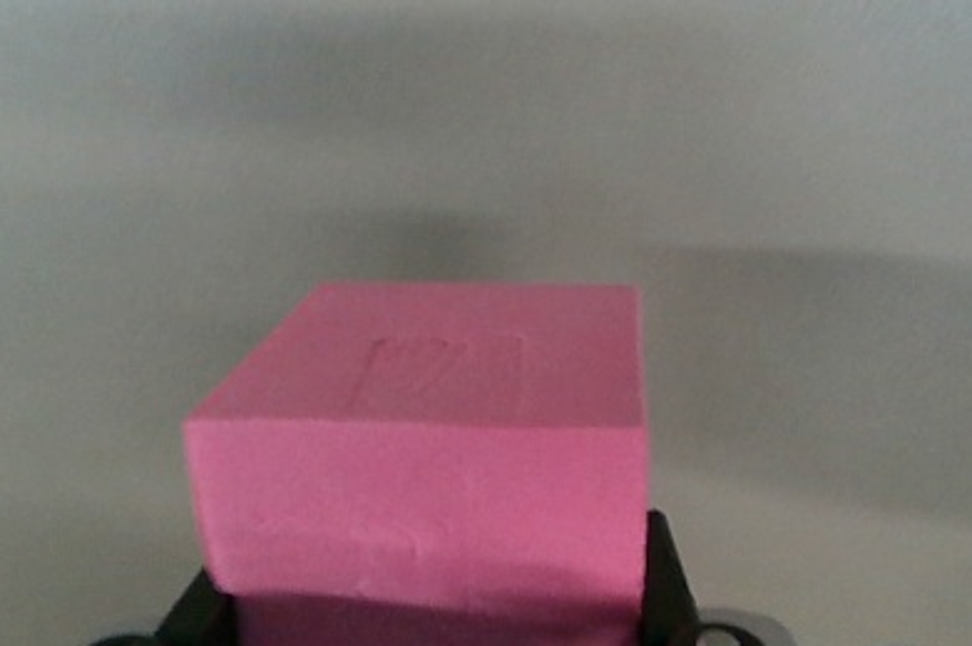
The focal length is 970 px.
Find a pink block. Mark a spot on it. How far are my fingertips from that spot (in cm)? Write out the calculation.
Where the fingertips would meet: pixel (449, 552), depth ≈ 16.4 cm
Pink block: pixel (421, 458), depth ≈ 11.6 cm
Forward = object depth − fingertip depth = 11.6 − 16.4 = -4.8 cm
Right of the fingertips ≈ 0.0 cm
Down from the fingertips ≈ -2.9 cm
Distance = √(forward² + right² + down²) = √((-4.8)² + 0.0² + (-2.9)²) = 5.6 cm
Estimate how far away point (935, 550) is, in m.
0.257
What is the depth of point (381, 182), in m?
0.269
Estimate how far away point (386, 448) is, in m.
0.116
